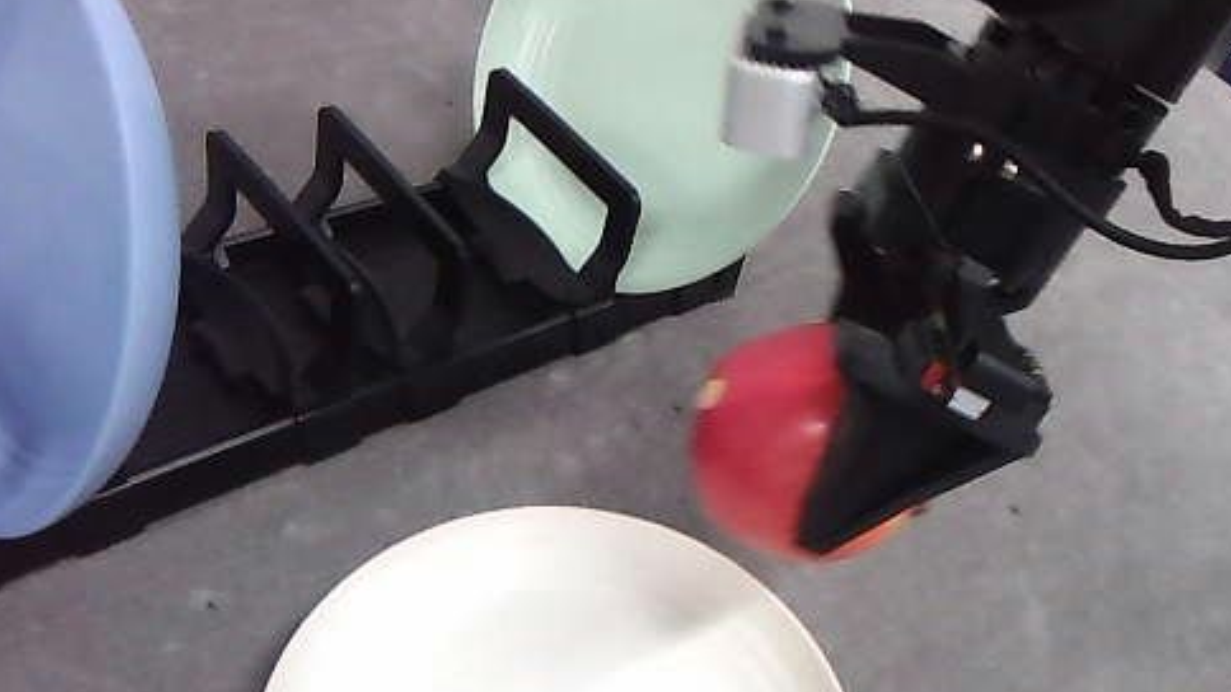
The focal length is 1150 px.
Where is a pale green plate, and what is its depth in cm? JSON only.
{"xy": [624, 1], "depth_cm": 57.0}
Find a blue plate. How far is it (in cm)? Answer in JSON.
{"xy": [41, 204], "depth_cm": 38.5}
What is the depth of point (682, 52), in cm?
55.8
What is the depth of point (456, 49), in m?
0.681
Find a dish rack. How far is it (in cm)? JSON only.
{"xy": [342, 324], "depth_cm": 44.2}
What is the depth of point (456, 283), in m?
0.467
